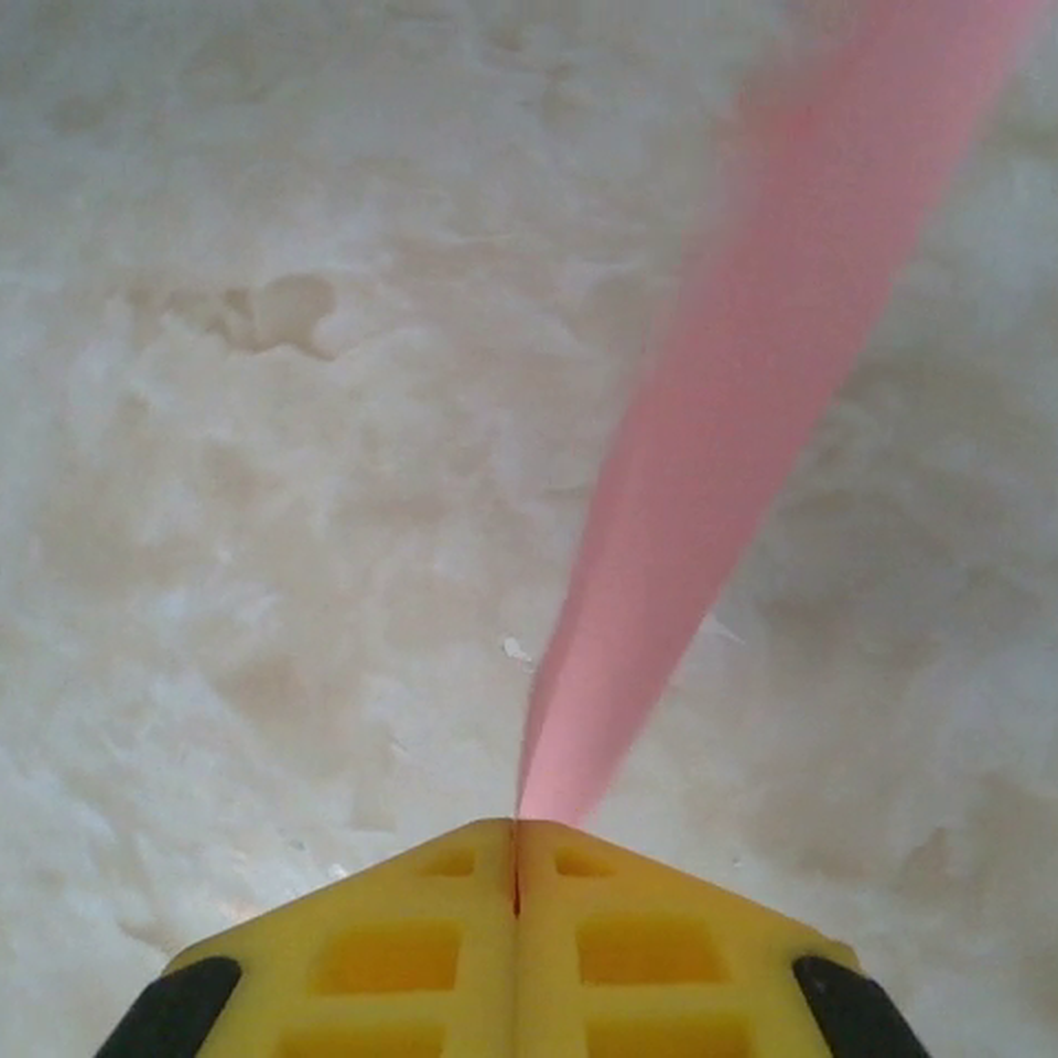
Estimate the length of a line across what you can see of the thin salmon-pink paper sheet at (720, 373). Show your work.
True size ~ 4.7 cm
Endpoints: (664, 342), (815, 425)
Size in pixels = sqrt((815 - 664)**2 + (425 - 342)**2) = 172 px
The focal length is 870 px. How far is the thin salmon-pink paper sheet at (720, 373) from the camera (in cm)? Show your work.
Depth = focal length * true size / size in pixels = 870 * 4.7 / 172 = 23.8 cm
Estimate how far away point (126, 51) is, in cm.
30.0
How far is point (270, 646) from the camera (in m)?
0.258
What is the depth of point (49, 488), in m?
0.284
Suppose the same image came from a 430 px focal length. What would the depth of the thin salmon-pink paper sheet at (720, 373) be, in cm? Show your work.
Depth = focal length * true size / size in pixels = 430 * 4.7 / 172 = 11.8 cm
